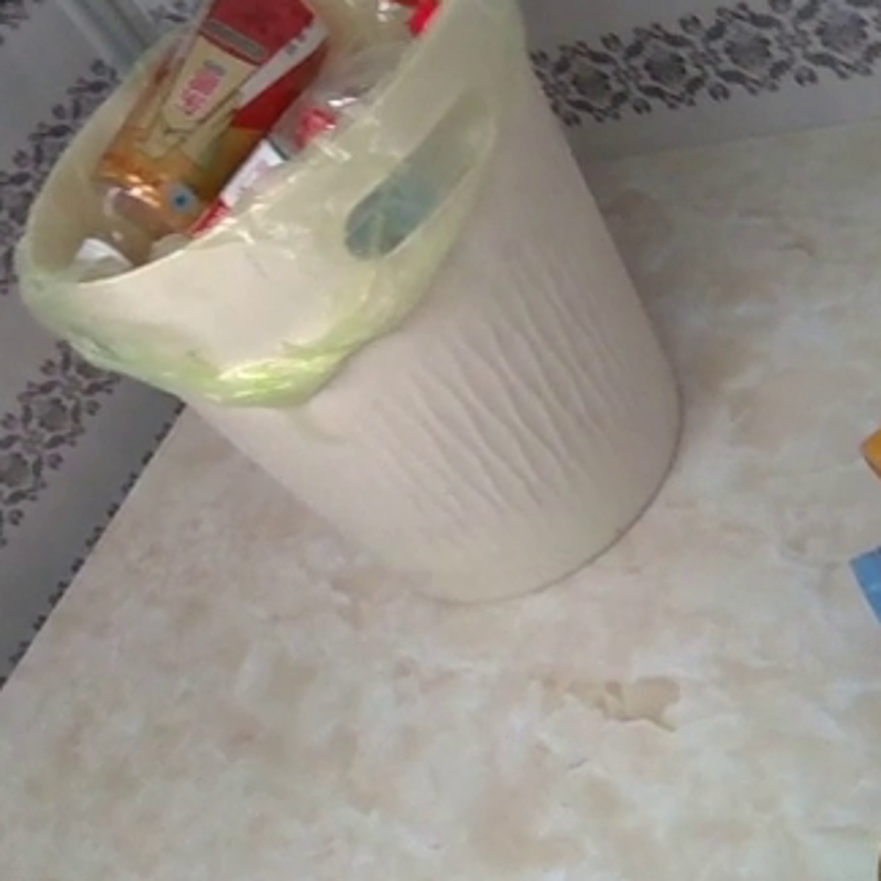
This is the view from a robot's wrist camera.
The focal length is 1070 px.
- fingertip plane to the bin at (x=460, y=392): 38 cm
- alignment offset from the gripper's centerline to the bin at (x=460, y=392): right: 5 cm, down: 13 cm
